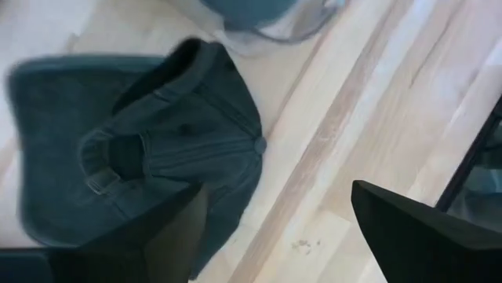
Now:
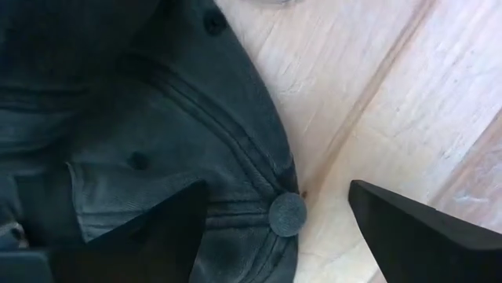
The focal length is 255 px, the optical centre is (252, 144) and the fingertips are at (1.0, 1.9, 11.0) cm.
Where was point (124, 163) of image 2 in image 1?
[175, 129]
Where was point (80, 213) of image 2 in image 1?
[150, 156]
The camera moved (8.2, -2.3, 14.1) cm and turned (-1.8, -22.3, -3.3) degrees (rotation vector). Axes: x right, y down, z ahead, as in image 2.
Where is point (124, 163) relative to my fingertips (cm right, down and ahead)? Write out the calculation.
Same point in image 1: (175, 129)
Lens distortion: small
Corrected for the turn = (175, 129) rotated by (1.8, 22.3, 3.3) degrees = (278, 120)
Disparity in x = 278 - 124 = 154 px
Pixels from centre = 278 - 252 = 26 px
Depth = (focal length · move right - pixels from centre · move ahead) / disparity = (255 · 8.2 - 26 · 14.1) / 154 = (2091 - 366.6) / 154 = 1724.4 / 154 = 11.2 cm
Right of the camera = (x - centre x) · depth / focal length = (124 - 252) · 11.2 / 255 = -5.6 cm
Down from the camera = (y - centre y) · depth / focal length = (163 - 144) · 11.2 / 255 = 0.8 cm
Offset = (right, down, depth) - fingertips = (-5.6, 0.8, 11.2) - (1.0, 1.9, 11.0) = (-6.6, -1.1, 0.2) cm
Between the fingers? no
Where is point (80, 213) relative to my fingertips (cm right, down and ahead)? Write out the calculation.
Same point in image 1: (150, 156)
Lens distortion: small
Corrected for the turn = (150, 156) rotated by (1.8, 22.3, 3.3) degrees = (254, 145)
Disparity in x = 254 - 80 = 174 px
Pixels from centre = 254 - 252 = 2 px
Depth = (focal length · move right - pixels from centre · move ahead) / disparity = (255 · 8.2 - 2 · 14.1) / 174 = (2091 - 28.2) / 174 = 2062.8 / 174 = 11.9 cm
Right of the camera = (x - centre x) · depth / focal length = (80 - 252) · 11.9 / 255 = -8.0 cm
Down from the camera = (y - centre y) · depth / focal length = (213 - 144) · 11.9 / 255 = 3.2 cm
Offset = (right, down, depth) - fingertips = (-8.0, 3.2, 11.9) - (1.0, 1.9, 11.0) = (-9.0, 1.3, 0.9) cm
Between the fingers? no
